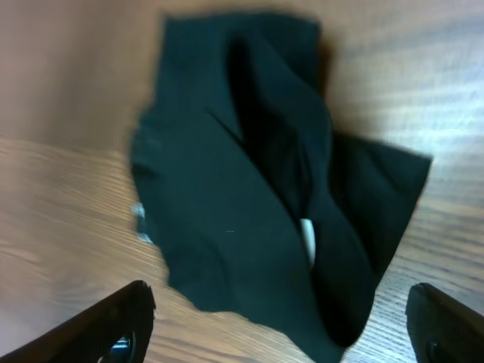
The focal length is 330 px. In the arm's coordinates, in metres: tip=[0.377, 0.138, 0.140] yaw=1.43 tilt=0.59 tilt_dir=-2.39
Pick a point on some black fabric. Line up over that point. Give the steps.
Black fabric: pixel (278, 172)
Going straight down, the gripper lands at: (376, 220)
Error right in the image ≈ -0.055 m
Error up in the image ≈ 0.032 m
Image right, in the arm's axes = (cos(yaw), sin(yaw)) = (cos(1.43), sin(1.43)) = (0.140, 0.990)
Image up, in the arm's axes = (-sin(yaw), cos(yaw)) = (-0.990, 0.140)
Move = error right × image right + error up × image up = -0.055 × (0.140, 0.990) + 0.032 × (-0.990, 0.140) = (-0.039, -0.050) m
Target = tip + move = (0.377, 0.138) + (-0.039, -0.050) = (0.338, 0.088) m
Length of the move = √((-0.039)² + (-0.050)²) = 0.063 m
Already lined up (within 0.02 m)? 0.063 ≥ 0.02, so no
